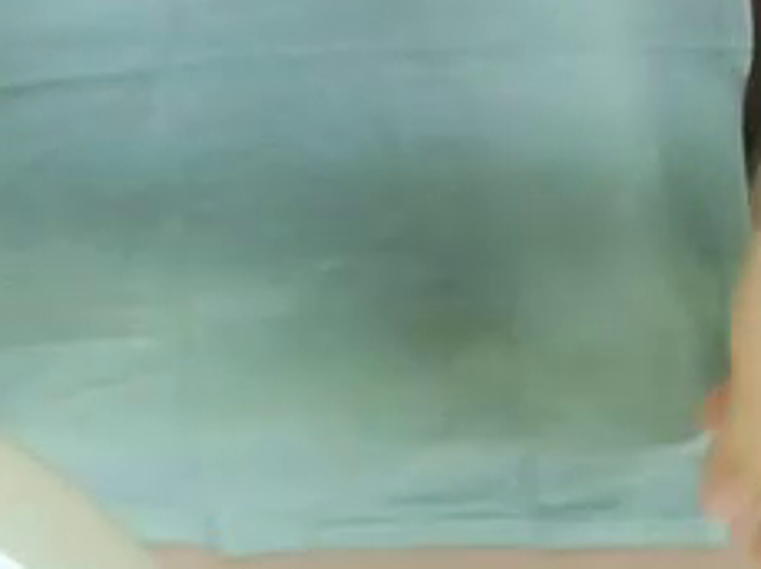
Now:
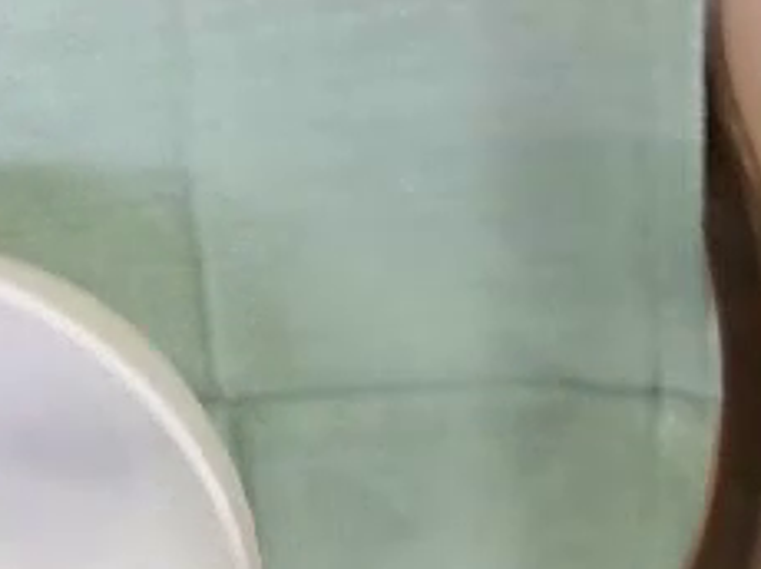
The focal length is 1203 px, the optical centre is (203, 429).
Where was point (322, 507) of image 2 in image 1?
[542, 85]
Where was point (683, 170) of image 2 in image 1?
out of view
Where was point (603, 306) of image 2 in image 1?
out of view
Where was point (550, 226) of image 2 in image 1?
out of view
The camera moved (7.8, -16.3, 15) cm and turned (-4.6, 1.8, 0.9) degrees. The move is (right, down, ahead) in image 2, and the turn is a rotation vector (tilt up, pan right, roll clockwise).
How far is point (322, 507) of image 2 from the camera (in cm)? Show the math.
In image 1: (542, 85)
Lens distortion: too large to triangulate
Estimated depth ≈ 22.6 cm
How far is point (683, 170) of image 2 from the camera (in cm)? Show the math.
In image 1: out of view, so can't triangulate
Estimated depth ≈ 17.4 cm
